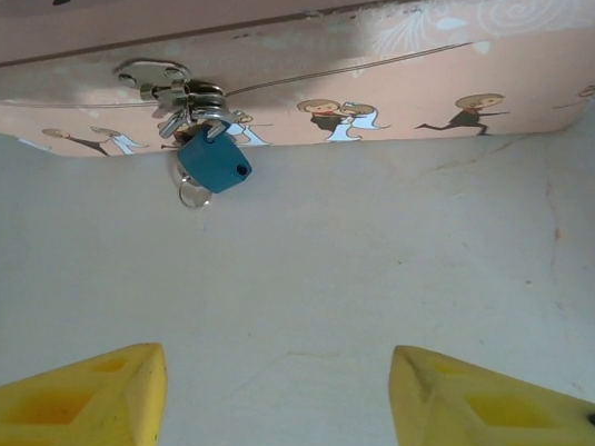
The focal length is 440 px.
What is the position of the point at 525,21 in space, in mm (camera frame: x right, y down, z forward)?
(47, -42, 91)

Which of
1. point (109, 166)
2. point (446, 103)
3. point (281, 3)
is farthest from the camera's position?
point (109, 166)

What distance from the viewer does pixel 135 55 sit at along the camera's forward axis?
0.363 ft

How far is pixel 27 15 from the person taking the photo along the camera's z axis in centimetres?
12.2

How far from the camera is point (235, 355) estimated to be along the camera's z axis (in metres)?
0.175

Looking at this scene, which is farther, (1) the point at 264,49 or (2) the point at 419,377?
(1) the point at 264,49

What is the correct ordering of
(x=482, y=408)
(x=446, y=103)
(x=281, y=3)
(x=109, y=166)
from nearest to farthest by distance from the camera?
(x=482, y=408)
(x=281, y=3)
(x=446, y=103)
(x=109, y=166)

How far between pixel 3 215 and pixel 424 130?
0.220 metres

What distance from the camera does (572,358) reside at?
0.462 ft

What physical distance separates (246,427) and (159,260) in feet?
0.258

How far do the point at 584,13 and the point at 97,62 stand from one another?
115 millimetres

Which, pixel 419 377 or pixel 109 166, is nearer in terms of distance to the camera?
pixel 419 377

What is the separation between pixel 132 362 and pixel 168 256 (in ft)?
0.399

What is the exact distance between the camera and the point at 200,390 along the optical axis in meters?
0.177

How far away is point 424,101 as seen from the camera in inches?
5.19

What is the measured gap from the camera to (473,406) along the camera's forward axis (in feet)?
0.230

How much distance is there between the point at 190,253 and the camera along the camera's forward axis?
0.619 feet

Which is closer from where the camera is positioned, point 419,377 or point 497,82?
point 419,377

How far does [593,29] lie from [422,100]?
0.045m

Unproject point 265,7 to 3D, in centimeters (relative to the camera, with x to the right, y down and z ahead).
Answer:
(-0.7, -4.9, 9.8)

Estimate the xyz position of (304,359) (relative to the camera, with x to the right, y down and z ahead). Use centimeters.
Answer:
(0.2, 5.1, 16.6)

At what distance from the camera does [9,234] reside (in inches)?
8.86

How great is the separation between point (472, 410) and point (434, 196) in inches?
4.18
